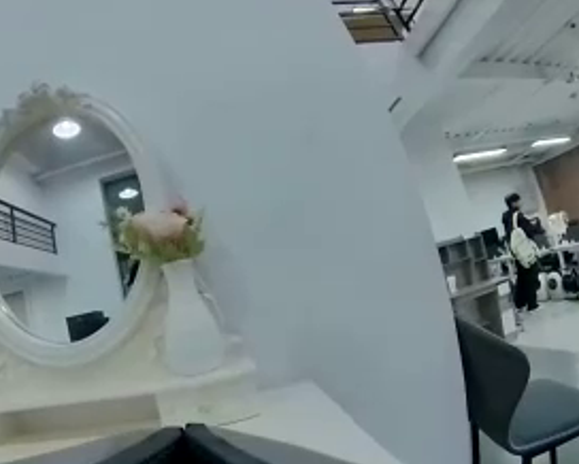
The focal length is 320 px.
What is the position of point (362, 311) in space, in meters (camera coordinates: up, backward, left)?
(-0.174, -0.728, -0.168)

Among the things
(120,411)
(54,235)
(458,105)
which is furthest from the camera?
(458,105)

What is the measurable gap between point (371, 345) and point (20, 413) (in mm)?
789

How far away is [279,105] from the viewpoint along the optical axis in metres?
0.797

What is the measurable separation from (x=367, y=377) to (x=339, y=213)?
14.63 inches

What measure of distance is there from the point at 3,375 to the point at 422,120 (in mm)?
5048

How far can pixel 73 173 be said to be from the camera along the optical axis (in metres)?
0.657

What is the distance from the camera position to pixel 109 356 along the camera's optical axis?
0.548 metres

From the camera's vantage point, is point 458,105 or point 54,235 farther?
point 458,105

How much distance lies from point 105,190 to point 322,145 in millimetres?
529

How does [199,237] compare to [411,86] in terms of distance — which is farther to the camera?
[411,86]

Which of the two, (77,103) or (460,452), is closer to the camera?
(77,103)

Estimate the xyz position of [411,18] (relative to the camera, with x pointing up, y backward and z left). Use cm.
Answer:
(213.3, -309.5, -133.5)

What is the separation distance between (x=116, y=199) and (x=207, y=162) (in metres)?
0.230

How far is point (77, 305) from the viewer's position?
1.942 feet

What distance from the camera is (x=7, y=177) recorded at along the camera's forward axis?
0.611m

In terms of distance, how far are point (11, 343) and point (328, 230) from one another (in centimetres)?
76.8

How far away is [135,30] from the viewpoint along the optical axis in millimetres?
766

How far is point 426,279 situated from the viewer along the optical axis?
78.8 centimetres

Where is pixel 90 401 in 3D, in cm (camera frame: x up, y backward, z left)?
(-29.9, -43.9, 33.3)

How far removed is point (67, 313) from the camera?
0.581 metres

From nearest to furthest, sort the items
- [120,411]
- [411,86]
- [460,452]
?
[120,411] < [460,452] < [411,86]

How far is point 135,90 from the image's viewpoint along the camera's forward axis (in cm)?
72.1
